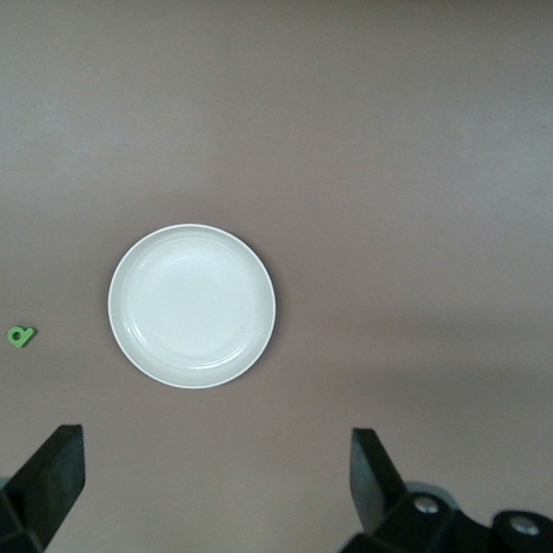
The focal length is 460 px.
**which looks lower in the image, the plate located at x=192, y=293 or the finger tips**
the finger tips

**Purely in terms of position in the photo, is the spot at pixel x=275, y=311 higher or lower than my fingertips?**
higher

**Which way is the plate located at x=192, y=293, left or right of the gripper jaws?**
left

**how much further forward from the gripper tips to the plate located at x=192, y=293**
around 39.5 centimeters

